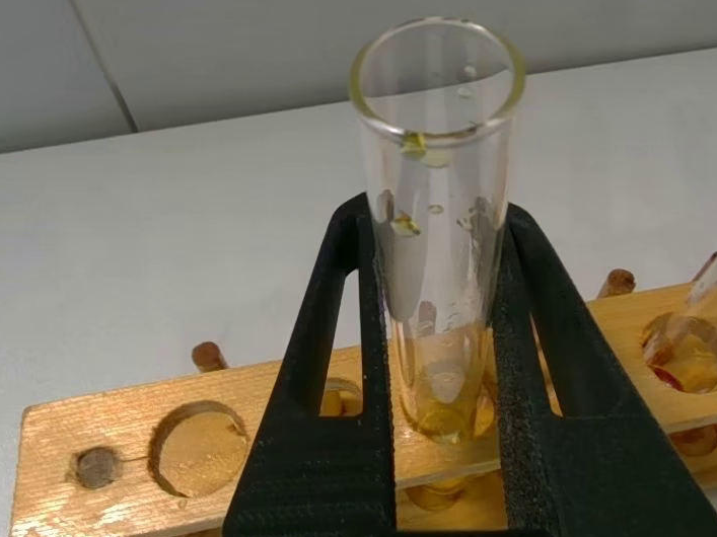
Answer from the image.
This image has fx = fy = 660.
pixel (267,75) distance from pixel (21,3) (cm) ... 11.2
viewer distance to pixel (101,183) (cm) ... 32.2
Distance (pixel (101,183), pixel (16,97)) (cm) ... 6.0
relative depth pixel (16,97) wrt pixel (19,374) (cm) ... 5.1
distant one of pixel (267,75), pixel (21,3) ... pixel (267,75)
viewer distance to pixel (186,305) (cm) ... 28.0
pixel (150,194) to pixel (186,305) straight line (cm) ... 6.8
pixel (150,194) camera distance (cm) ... 31.6
